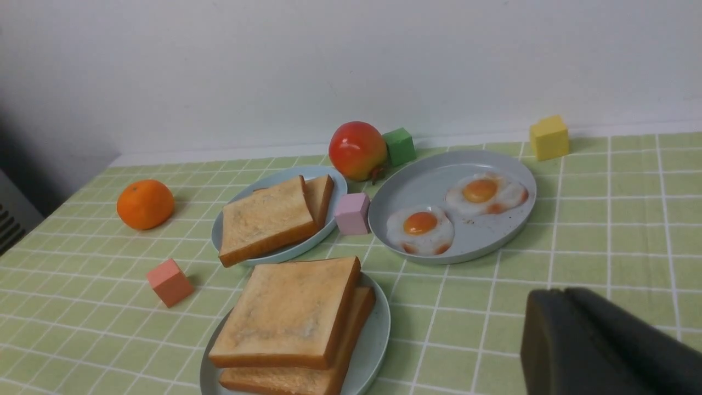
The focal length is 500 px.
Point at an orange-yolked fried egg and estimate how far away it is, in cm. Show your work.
Pixel: (420, 226)
Opposite edges: (386, 230), (453, 230)
Span in pixels = 453 − 386 = 67 px
Real span ≈ 7.6 cm
Depth = focal length × real span / span in pixels = 500 × 7.6 / 67 = 56.7 cm
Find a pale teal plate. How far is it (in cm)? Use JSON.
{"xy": [310, 171], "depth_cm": 69.1}
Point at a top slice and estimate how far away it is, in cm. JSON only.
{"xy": [286, 321], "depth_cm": 44.6}
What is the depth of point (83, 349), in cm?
57.0
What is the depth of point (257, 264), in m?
0.523
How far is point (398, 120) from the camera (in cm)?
70.0
